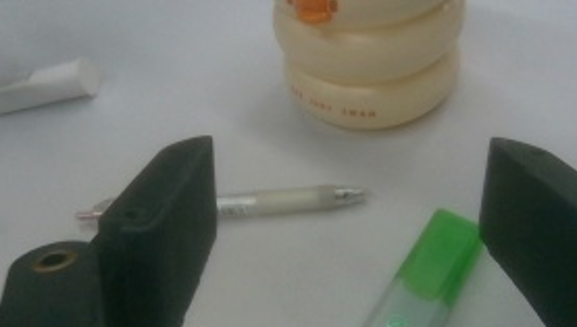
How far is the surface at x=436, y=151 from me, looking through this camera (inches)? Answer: 9.2 inches
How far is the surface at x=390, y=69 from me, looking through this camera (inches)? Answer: 8.4 inches
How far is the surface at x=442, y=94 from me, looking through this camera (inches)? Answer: 9.5 inches
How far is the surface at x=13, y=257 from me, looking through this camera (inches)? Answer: 9.3 inches
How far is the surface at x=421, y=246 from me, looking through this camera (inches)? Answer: 7.3 inches
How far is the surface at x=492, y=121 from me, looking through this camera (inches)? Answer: 9.5 inches
